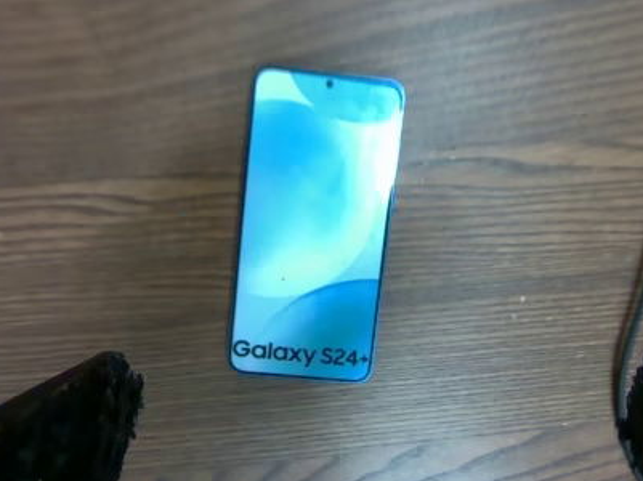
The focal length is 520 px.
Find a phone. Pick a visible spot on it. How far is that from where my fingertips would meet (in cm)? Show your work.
Where the fingertips would meet: pixel (387, 382), depth ≈ 9.5 cm
Phone: pixel (324, 119), depth ≈ 25.8 cm
Ahead = object depth - fingertip depth = 25.8 - 9.5 = 16.3 cm
Right of the fingertips ≈ -3.3 cm
Down from the fingertips ≈ -7.3 cm
Straight-line distance = √(ahead² + right² + down²) = √(16.3² + (-3.3)² + (-7.3)²) = 18.2 cm
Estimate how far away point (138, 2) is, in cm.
25.3
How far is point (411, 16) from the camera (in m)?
0.266
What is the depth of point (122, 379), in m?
0.092
